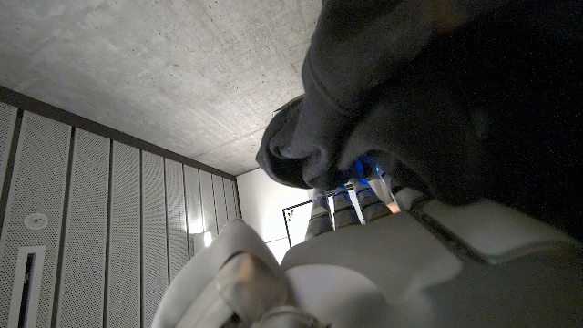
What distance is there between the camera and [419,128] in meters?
0.09

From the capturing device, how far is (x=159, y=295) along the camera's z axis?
4.659 ft

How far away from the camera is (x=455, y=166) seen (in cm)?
8.9

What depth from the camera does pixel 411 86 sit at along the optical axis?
0.10 metres

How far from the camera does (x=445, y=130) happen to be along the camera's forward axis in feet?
0.29
